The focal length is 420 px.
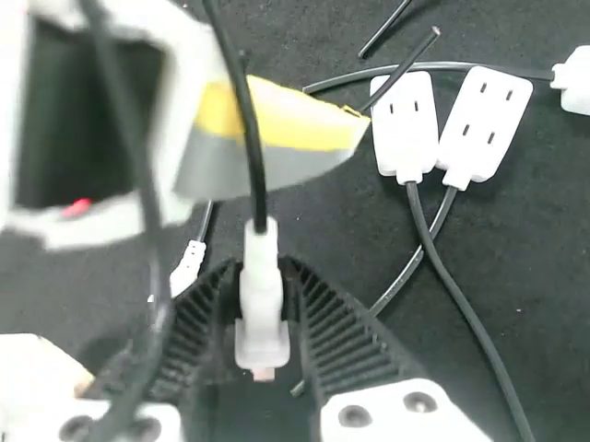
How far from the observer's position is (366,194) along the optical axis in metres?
0.219

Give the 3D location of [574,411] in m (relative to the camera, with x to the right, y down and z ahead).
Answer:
(0.124, 0.086, 0.181)

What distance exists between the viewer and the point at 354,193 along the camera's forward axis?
22.0cm

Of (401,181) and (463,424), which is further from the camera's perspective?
(401,181)

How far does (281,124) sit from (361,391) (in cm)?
6.5

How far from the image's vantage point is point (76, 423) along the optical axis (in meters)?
0.073

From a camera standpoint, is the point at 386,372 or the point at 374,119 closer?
the point at 386,372

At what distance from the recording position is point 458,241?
0.206m

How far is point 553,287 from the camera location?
194 millimetres

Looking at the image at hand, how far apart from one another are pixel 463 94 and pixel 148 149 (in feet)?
0.538

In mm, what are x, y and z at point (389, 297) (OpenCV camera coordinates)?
(49, 41, 204)

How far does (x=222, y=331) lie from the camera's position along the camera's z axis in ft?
0.342

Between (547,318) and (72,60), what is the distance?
0.684ft

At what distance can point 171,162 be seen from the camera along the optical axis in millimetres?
97

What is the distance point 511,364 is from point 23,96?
8.15 inches

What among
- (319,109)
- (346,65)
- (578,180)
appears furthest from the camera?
(346,65)

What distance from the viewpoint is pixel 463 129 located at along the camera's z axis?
0.199 meters

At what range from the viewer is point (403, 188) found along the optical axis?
217mm

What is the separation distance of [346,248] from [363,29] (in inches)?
5.06

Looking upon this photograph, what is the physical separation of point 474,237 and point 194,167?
155mm

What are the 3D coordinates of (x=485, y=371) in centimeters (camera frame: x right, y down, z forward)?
(8.9, 7.1, 19.0)

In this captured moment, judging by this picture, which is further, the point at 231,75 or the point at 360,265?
the point at 360,265

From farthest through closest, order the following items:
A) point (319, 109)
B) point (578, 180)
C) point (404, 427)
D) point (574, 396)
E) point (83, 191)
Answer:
1. point (578, 180)
2. point (574, 396)
3. point (319, 109)
4. point (83, 191)
5. point (404, 427)
